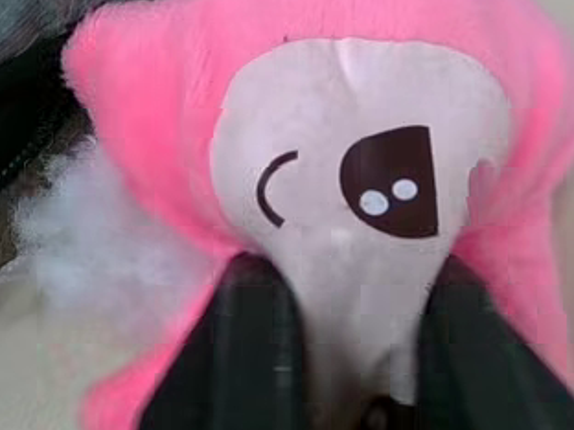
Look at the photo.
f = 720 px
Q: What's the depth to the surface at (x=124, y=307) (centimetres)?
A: 11.2 cm.
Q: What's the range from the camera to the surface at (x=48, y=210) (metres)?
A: 0.119 m.
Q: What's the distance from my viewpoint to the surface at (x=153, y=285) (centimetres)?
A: 10.8 cm.
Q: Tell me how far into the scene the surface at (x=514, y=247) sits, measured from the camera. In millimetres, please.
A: 102 mm.
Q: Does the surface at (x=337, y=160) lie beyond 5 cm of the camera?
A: Yes.
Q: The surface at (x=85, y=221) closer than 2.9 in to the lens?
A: No.
